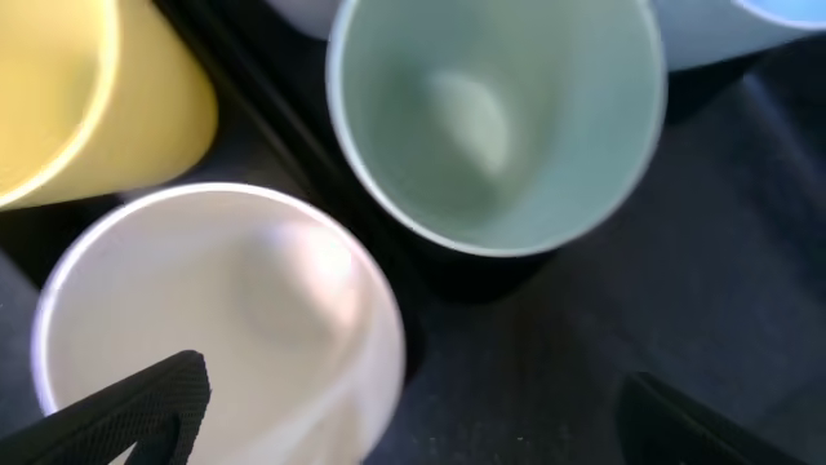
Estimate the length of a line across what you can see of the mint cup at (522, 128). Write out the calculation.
True size: about 7.0 cm
Edge pixels: (336, 128), (660, 128)
Apparent size = 660 - 336 = 324 px
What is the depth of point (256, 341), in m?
0.162
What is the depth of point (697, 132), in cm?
17.9
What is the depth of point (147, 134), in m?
0.103
